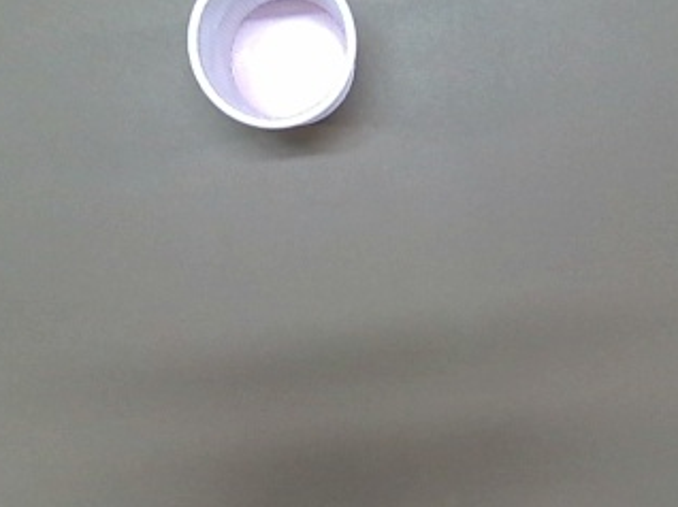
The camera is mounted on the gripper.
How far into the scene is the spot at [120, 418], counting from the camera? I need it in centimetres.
It's 57.5 centimetres away.
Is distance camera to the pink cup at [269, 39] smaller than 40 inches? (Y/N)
Y
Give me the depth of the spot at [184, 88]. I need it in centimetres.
About 54.8 centimetres.
